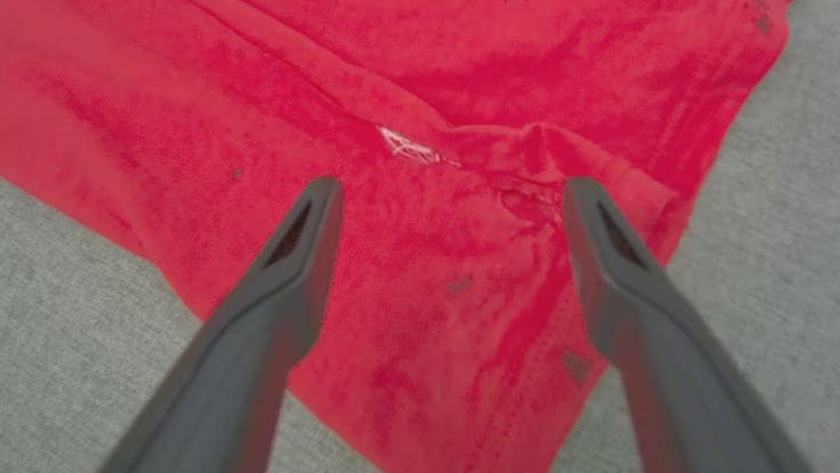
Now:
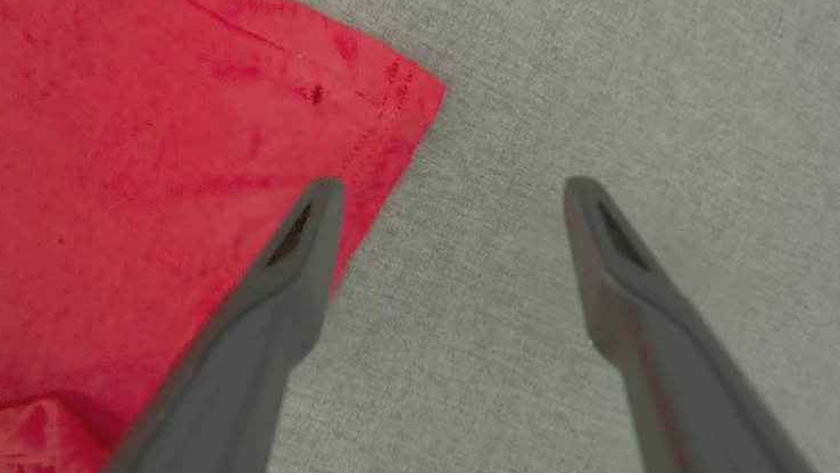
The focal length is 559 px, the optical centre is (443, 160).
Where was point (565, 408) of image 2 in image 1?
out of view
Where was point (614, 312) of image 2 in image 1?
on the gripper
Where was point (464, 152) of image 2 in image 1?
out of view
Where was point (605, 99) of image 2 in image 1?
out of view
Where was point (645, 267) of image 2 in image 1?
on the gripper
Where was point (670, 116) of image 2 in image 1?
out of view
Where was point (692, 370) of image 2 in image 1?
on the gripper
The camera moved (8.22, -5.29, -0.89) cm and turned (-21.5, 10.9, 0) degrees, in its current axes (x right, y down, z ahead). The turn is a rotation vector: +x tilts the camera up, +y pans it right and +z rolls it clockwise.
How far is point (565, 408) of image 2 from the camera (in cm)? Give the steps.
Same point in image 1: out of view, so can't triangulate
Estimated depth ≈ 20.0 cm
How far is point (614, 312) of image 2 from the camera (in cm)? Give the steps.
Same point in image 1: it moves with the camera, so can't triangulate
Estimated depth ≈ 8.1 cm
